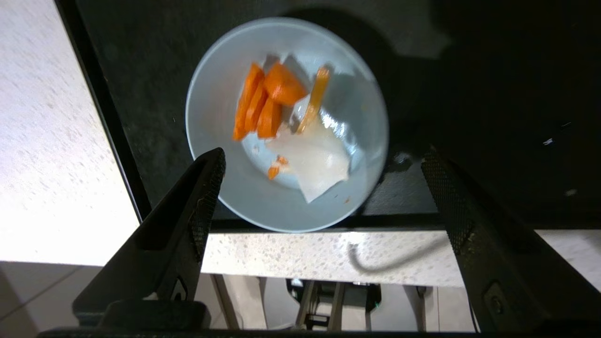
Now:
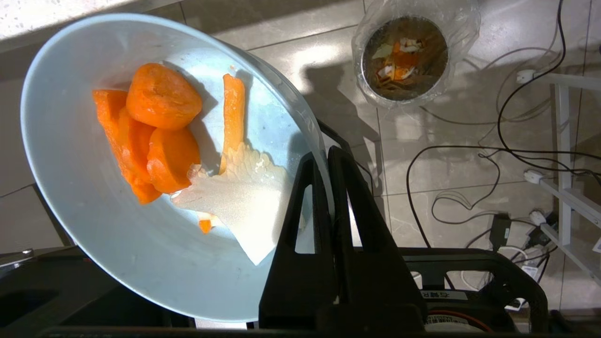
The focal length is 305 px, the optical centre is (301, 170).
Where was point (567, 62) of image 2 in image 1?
out of view
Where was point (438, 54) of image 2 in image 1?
hidden
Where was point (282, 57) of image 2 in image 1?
hidden
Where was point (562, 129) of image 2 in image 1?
out of view
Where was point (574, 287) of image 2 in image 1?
out of view
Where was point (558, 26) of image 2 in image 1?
out of view
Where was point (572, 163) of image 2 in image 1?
out of view
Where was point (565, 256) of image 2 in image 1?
out of view
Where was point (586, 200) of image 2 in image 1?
out of view
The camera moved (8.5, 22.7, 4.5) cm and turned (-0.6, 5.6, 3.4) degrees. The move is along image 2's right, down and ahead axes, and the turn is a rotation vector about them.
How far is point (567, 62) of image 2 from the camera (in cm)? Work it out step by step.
In image 1: out of view, so can't triangulate
Estimated depth ~ 89.4 cm
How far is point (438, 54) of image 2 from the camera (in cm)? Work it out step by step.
In image 1: hidden, so can't triangulate
Estimated depth ~ 72.0 cm
